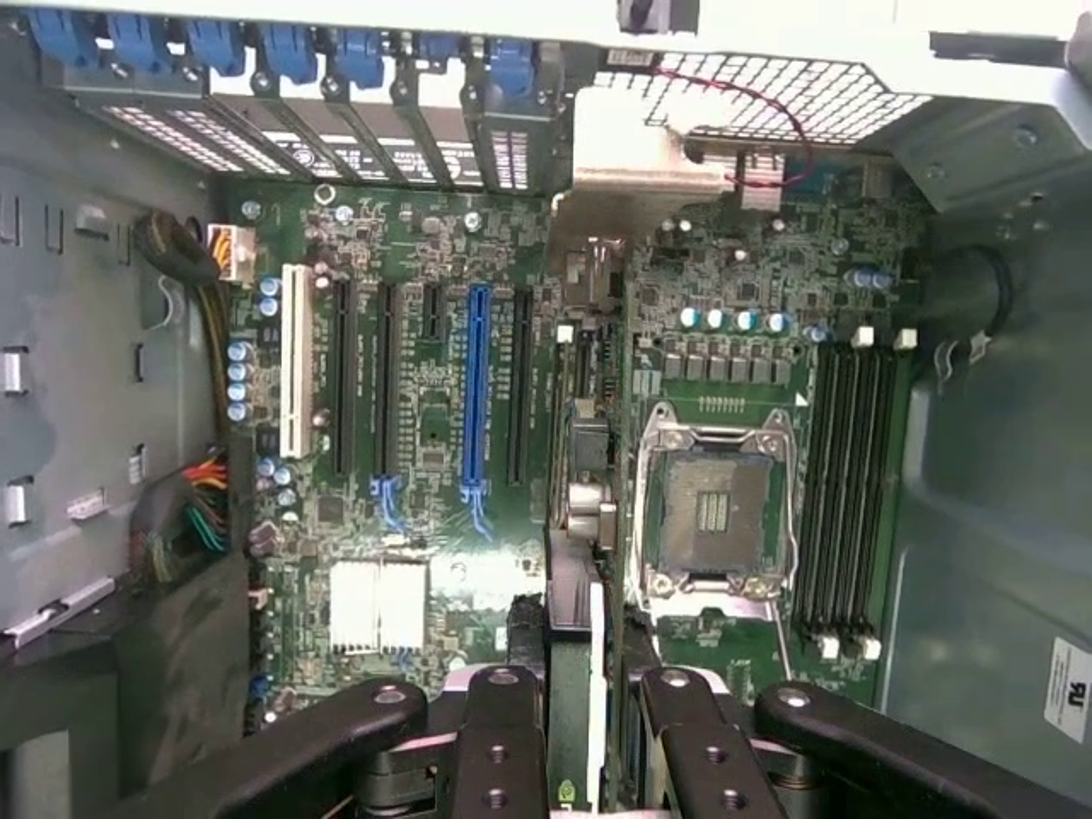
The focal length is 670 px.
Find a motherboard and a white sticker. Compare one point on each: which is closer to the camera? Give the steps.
Motherboard: pixel (430, 388), depth ≈ 31.3 cm
White sticker: pixel (1060, 708), depth ≈ 22.4 cm
Compare the depths: 22.4 < 31.3
Answer: white sticker
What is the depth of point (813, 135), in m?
0.26
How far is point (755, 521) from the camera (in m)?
0.32
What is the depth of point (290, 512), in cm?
31.8
